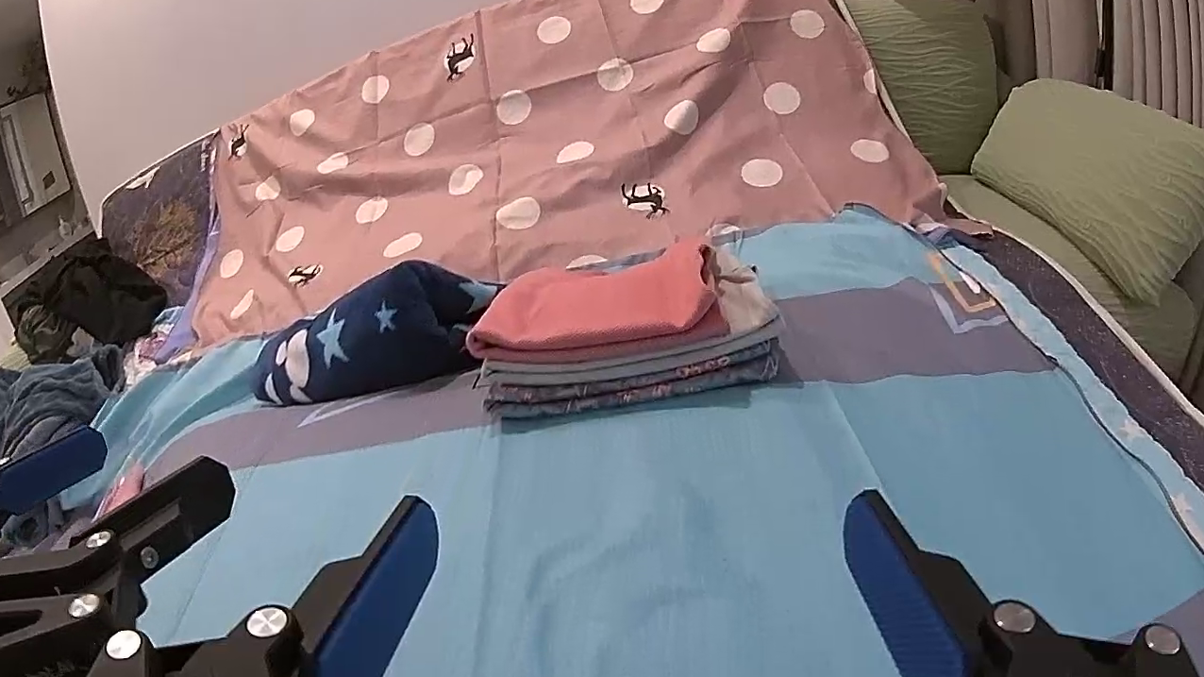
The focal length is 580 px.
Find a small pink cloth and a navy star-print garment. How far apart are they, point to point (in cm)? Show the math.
Small pink cloth: pixel (545, 312), depth: about 45.4 cm
Navy star-print garment: pixel (393, 332), depth: about 48.9 cm
Difference in the image plane: about 14.9 cm
Depth difference = 48.9 - 45.4 = 3.5 cm
Distance = sqrt(difference in the image plane^2 + depth difference^2) = sqrt(14.9^2 + 3.5^2) = 15.3 cm
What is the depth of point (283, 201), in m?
1.049
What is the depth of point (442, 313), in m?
0.527
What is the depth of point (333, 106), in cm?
106.8
